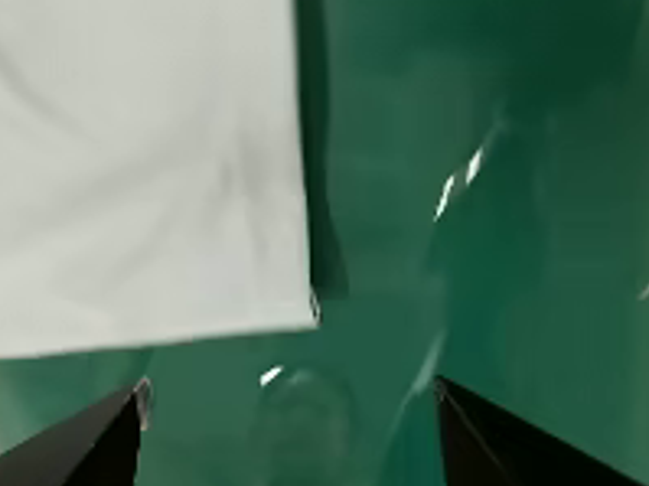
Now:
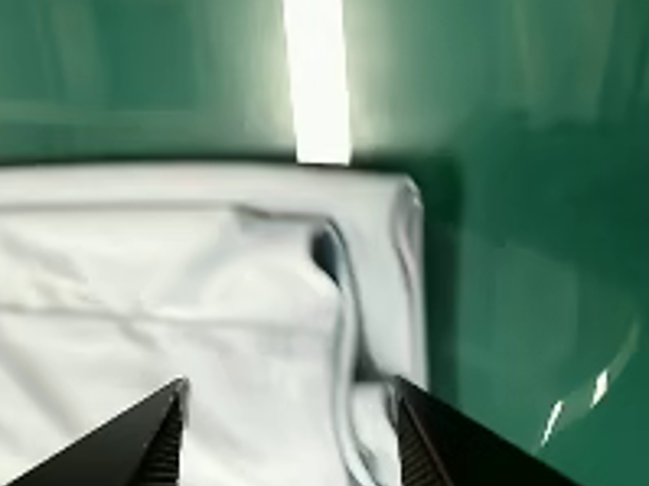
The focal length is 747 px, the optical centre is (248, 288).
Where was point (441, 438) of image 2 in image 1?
on the gripper
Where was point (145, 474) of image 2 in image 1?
on the gripper
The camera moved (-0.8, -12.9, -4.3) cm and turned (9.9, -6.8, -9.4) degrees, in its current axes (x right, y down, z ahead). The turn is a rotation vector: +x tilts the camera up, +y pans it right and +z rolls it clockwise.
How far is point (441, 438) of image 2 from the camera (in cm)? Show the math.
In image 1: it moves with the camera, so can't triangulate
Depth ≈ 14.5 cm
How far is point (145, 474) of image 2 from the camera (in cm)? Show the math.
In image 1: it moves with the camera, so can't triangulate
Depth ≈ 13.4 cm
